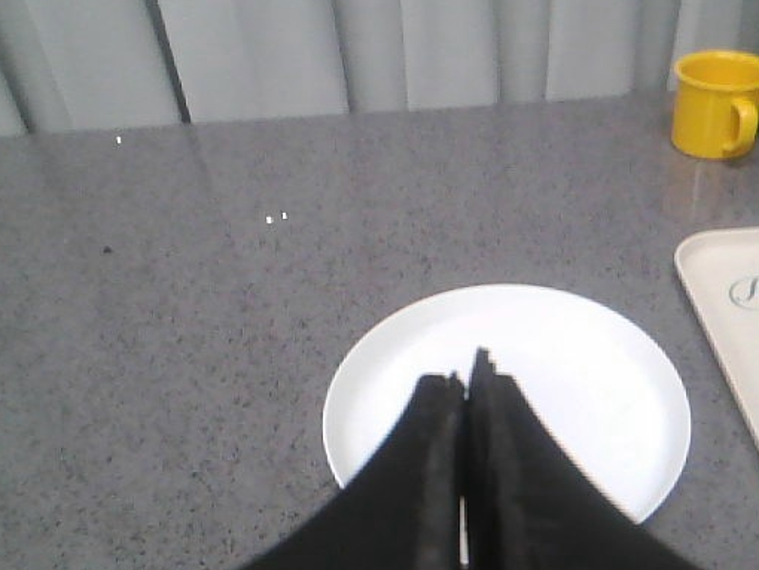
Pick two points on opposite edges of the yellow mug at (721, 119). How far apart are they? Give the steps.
True size ≈ 9.2 cm
Opposite edges: (720, 159), (725, 52)
Apparent size = √((725 − 720)² + (159 − 52)²) = 107 px
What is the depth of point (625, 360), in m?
0.41
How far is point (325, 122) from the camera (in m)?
0.71
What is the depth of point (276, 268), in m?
0.52
